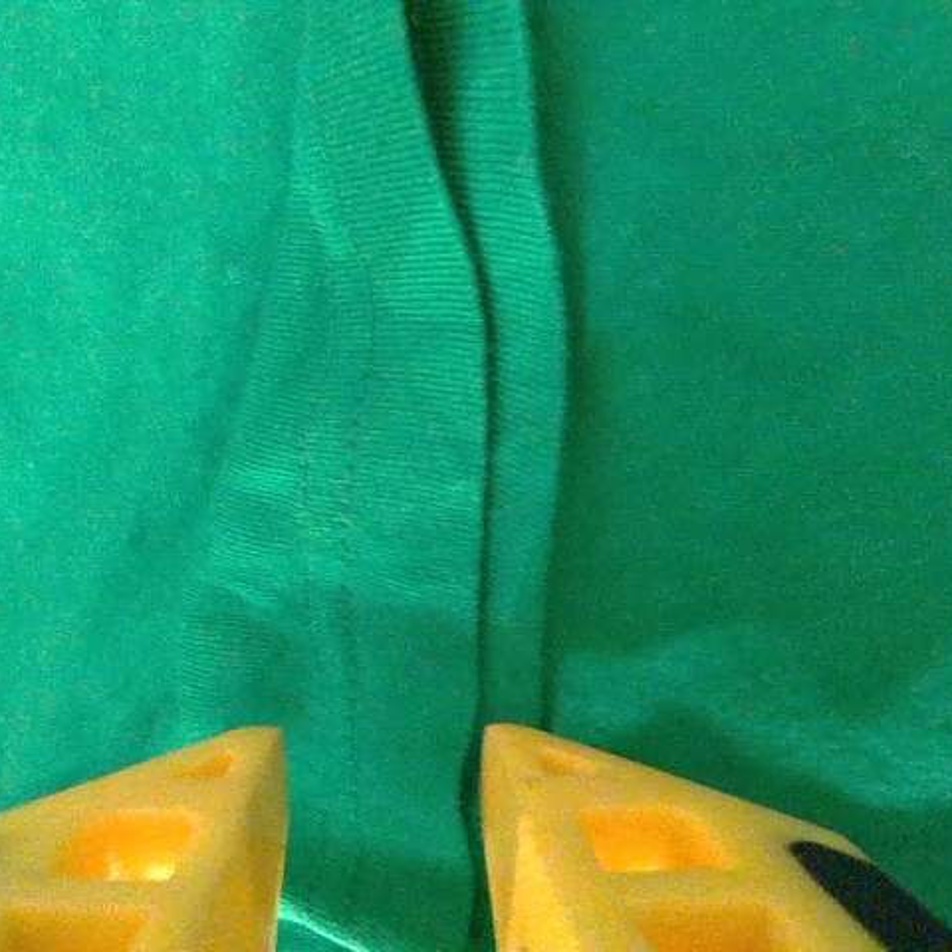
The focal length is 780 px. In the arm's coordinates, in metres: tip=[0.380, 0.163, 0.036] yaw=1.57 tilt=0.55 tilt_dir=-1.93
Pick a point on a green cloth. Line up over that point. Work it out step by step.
Green cloth: at (36, 357)
Where the gripper would land: (432, 708)
Gap right in the image: about -0.072 m
Gap up in the image: about 0.044 m
Image right, in the arm's axes = (cos(yaw), sin(yaw)) = (cos(1.57), sin(1.57)) = (0.001, 1.000)
Image up, in the arm's axes = (-sin(yaw), cos(yaw)) = (-1.000, 0.001)
Move = gap right * image right + gap up * image up = -0.072 * (0.001, 1.000) + 0.044 * (-1.000, 0.001) = (-0.044, -0.072) m
Target = tip + move = (0.380, 0.163) + (-0.044, -0.072) = (0.336, 0.091) m
Distance to move = sqrt((-0.044)^2 + (-0.072)^2) = 0.084 m
Lined up before moving (within 0.02 m)? 0.084 >= 0.02, so no
